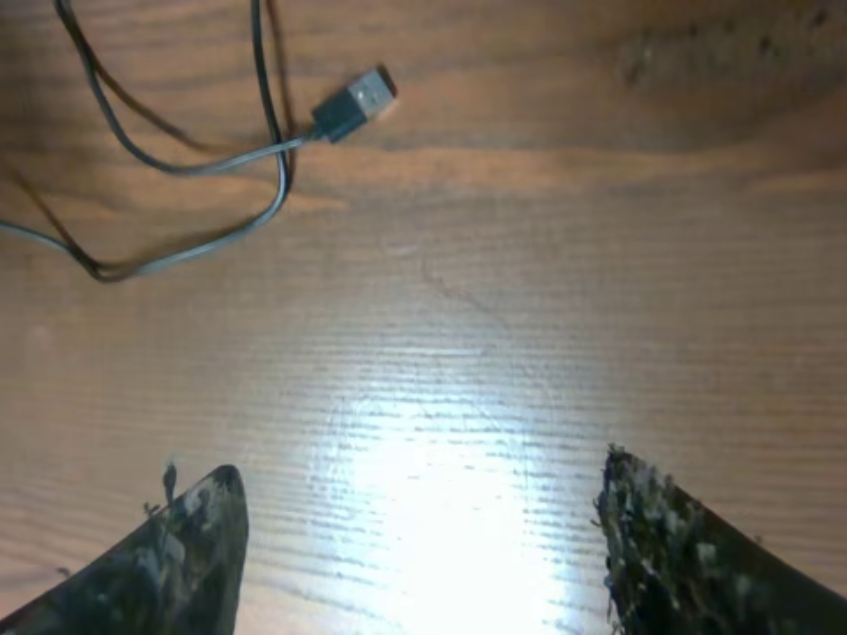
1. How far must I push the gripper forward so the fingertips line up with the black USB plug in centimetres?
15.2
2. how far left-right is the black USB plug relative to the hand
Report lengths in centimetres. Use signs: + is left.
2.4
